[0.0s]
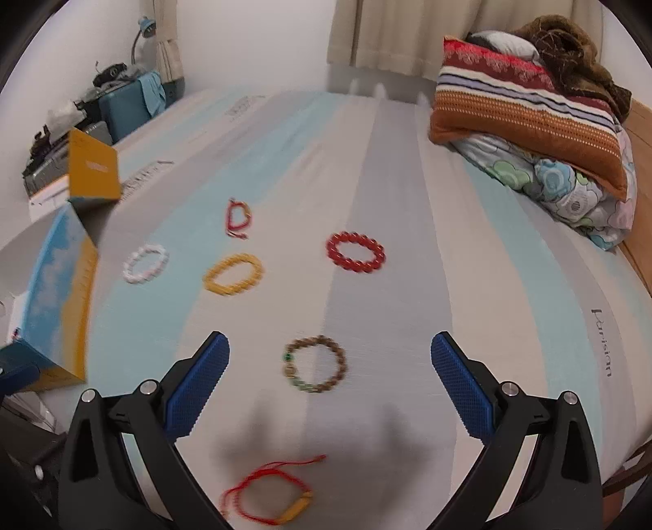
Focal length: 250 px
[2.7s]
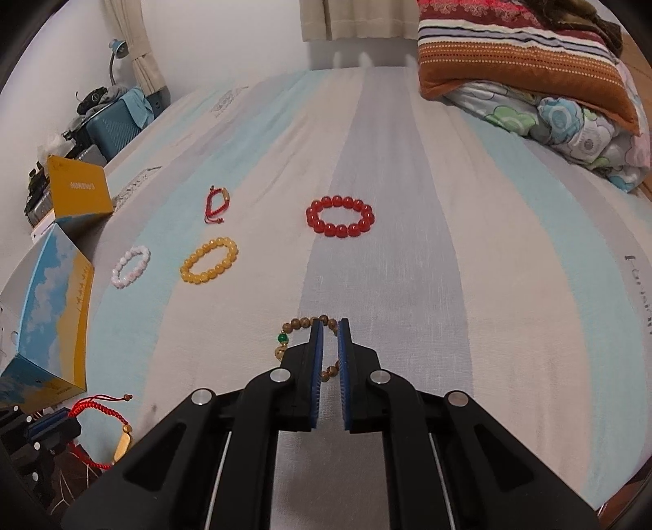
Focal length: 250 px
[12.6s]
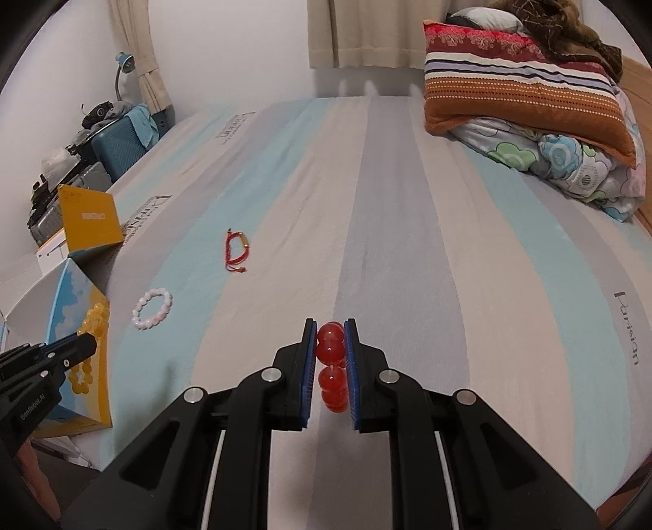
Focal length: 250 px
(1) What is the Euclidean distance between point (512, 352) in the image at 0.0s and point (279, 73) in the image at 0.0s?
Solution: approximately 1.29 metres
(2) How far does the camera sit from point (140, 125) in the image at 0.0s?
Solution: approximately 0.79 metres
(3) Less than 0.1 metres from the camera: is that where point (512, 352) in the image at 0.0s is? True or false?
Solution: false
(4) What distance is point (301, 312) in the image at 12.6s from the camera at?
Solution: approximately 0.28 metres
